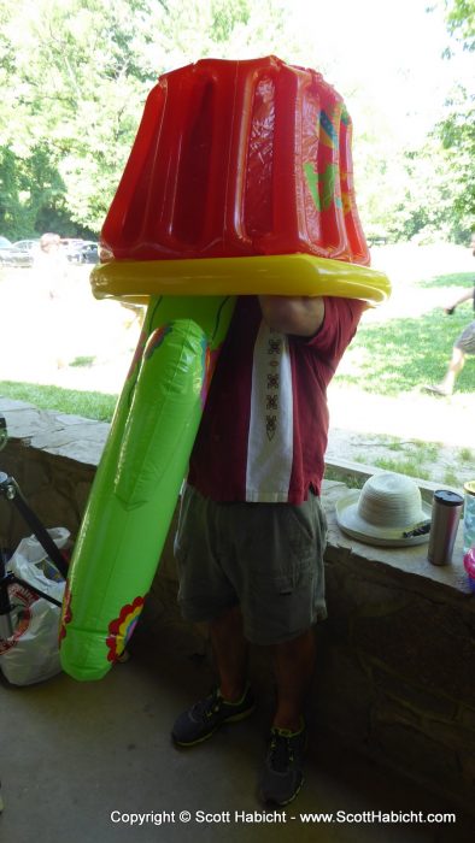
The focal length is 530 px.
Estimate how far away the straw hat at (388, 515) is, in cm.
154.8
